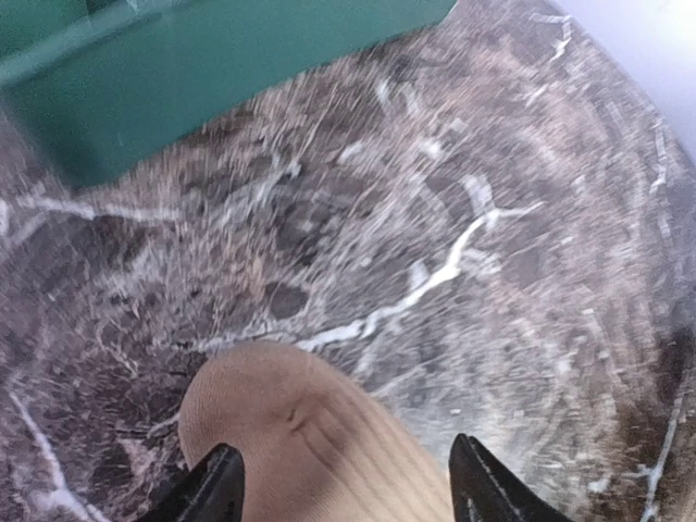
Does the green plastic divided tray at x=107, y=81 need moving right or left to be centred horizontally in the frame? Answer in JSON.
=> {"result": "right"}
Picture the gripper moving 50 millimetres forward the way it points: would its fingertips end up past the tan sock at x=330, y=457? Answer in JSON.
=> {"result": true}
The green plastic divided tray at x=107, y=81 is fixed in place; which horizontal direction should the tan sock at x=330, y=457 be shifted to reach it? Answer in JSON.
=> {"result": "left"}
